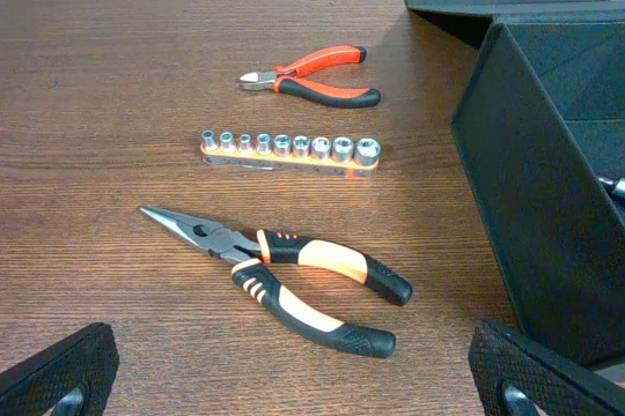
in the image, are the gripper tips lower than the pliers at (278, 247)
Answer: yes
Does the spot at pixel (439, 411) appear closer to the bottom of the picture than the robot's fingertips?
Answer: yes
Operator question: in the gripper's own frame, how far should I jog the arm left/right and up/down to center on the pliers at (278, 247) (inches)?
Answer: 0.4 to the left; 1.6 down
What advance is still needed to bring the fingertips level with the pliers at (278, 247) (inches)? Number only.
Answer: 4.3
